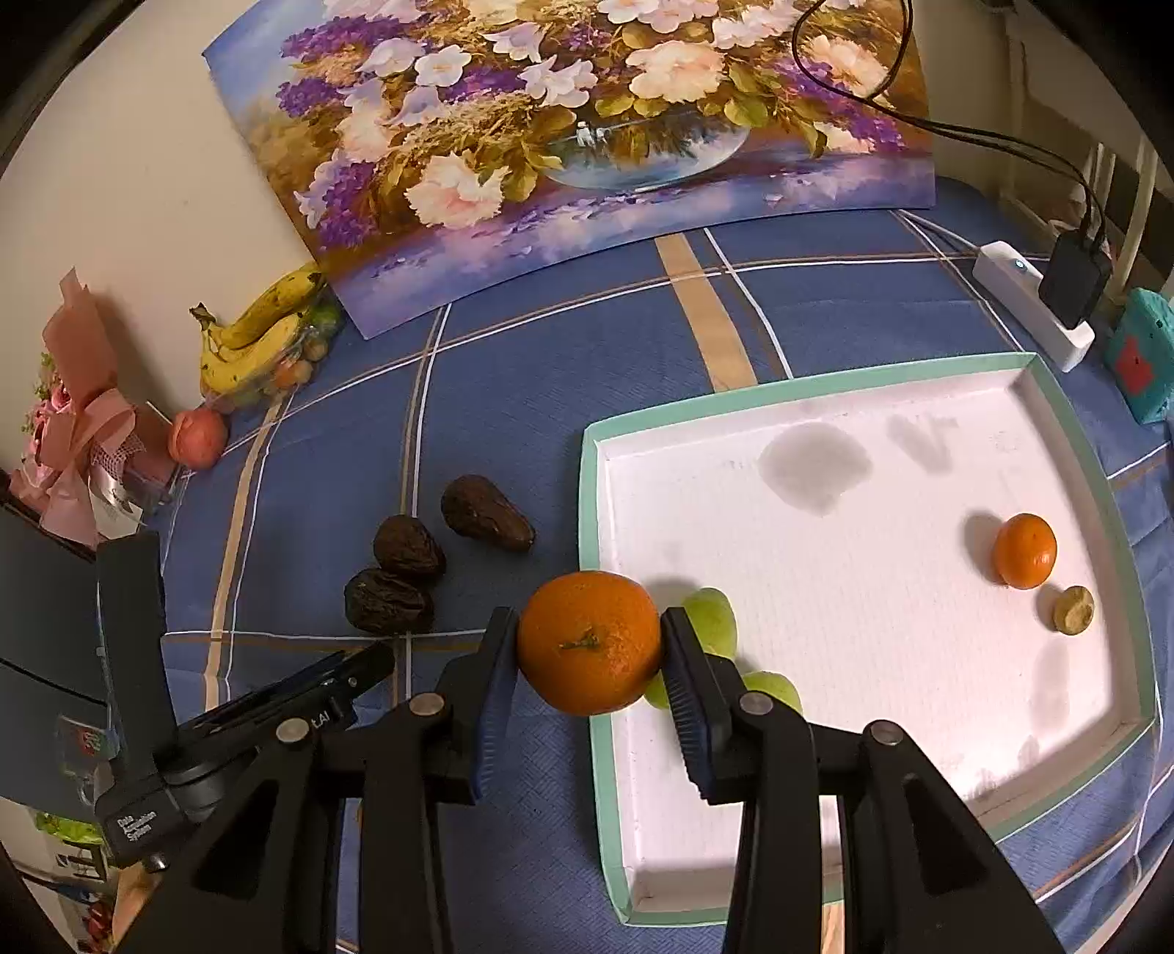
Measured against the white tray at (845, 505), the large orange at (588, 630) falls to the left in the image.
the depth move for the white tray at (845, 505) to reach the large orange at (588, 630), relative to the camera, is closer
